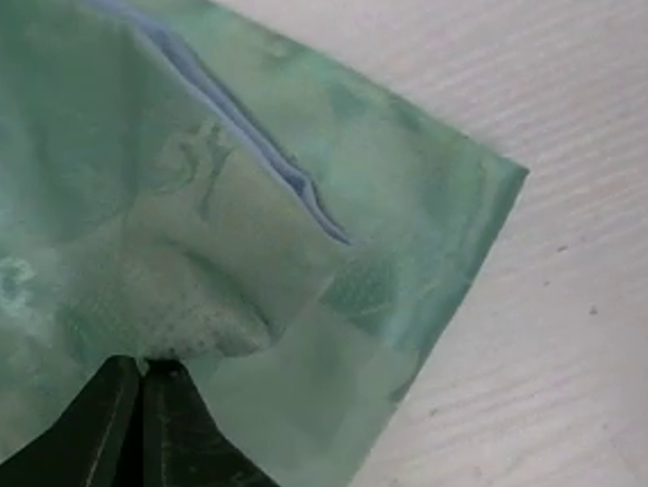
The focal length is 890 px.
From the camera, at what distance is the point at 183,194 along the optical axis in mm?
193

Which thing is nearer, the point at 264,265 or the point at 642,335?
the point at 264,265

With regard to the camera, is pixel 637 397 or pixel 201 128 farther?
pixel 637 397

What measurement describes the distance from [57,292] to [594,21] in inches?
5.19

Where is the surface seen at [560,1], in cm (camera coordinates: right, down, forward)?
(5.0, -5.3, 20.6)

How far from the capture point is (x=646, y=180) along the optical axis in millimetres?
214

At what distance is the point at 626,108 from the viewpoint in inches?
8.32

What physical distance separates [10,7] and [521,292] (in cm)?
13.3

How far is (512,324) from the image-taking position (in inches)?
8.59

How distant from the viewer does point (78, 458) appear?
3.72 inches

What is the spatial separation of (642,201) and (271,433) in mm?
100

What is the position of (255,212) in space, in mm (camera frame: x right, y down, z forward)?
(-15, -7, 197)

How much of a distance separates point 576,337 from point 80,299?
0.116 metres

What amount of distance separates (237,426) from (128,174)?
65 mm

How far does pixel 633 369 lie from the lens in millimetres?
222

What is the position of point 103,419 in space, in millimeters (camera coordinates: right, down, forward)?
(-28, 22, 108)

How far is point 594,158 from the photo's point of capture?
213 mm

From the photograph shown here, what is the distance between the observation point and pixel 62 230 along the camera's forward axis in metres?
0.191

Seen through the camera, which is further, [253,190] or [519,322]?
[519,322]

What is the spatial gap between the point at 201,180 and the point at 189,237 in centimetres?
1.3

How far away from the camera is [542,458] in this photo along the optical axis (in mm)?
224
